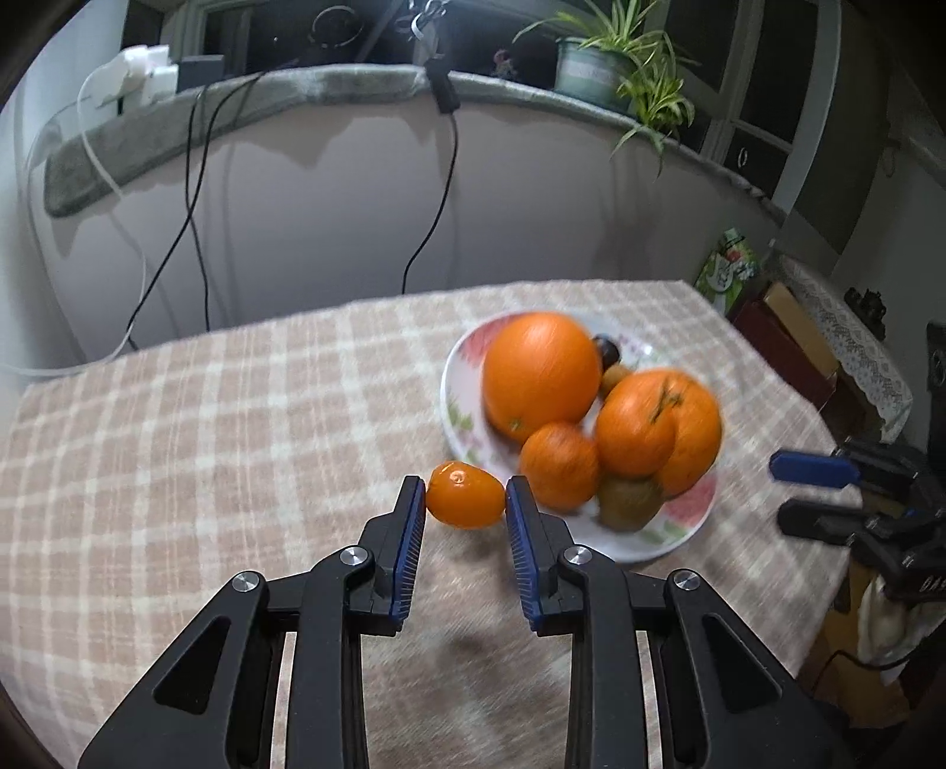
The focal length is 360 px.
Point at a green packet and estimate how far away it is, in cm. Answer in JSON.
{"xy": [727, 266], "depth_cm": 63.8}
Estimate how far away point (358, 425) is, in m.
0.203
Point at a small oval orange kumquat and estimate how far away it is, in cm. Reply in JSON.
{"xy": [465, 496], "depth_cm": 11.8}
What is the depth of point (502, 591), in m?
0.152
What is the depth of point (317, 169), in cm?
30.0
